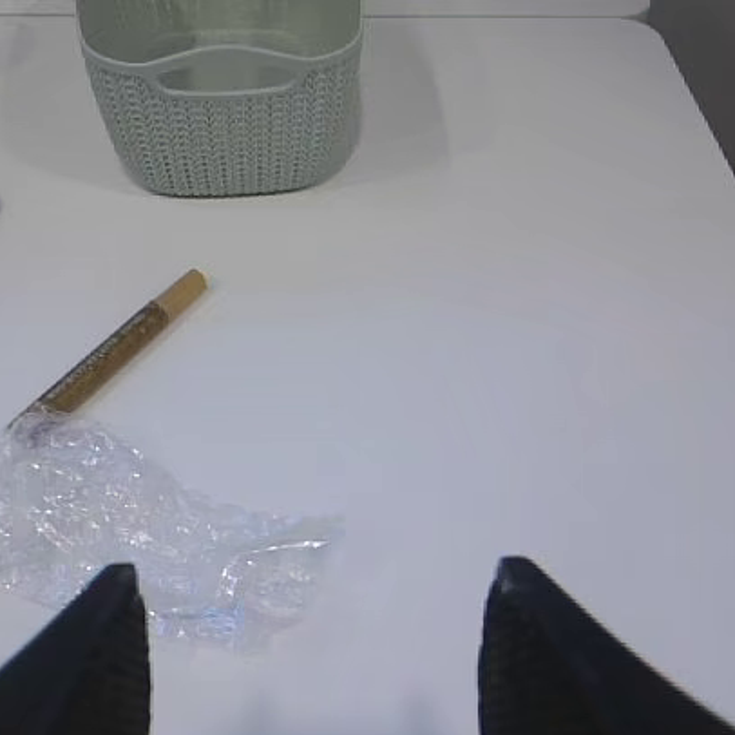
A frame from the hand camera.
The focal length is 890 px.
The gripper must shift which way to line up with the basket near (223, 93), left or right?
left
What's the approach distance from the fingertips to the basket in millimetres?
about 384 millimetres
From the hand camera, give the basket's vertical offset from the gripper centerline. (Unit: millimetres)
28 millimetres up
